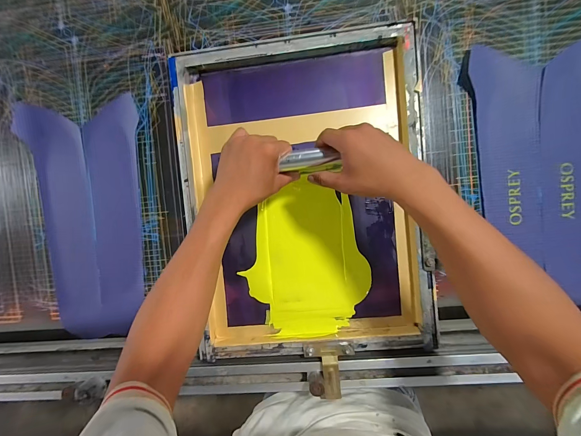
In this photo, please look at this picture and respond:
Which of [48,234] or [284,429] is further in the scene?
[48,234]

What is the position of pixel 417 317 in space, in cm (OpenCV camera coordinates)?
(22.1, 17.5, 48.2)

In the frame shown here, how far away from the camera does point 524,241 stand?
1.525ft

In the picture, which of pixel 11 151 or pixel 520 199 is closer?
pixel 520 199

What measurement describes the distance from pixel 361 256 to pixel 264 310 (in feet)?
0.655

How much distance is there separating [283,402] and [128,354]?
0.332 metres

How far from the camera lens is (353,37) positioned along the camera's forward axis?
44.5 cm

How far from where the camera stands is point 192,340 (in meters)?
0.309

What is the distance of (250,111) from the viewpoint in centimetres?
49.4

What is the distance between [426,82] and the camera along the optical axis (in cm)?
46.4

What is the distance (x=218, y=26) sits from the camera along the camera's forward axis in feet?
1.589

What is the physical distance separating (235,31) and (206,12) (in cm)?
6.3

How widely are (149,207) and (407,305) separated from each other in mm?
501

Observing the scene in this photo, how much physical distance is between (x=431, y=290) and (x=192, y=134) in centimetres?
48.7

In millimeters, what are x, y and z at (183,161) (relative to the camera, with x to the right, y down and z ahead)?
(-187, -99, 476)

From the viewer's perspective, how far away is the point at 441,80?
46.3 centimetres

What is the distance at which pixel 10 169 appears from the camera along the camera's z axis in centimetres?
52.5

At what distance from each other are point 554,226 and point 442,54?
340 mm

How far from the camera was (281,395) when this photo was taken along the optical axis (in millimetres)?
508

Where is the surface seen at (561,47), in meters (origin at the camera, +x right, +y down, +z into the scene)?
(0.437, -0.275, 0.448)
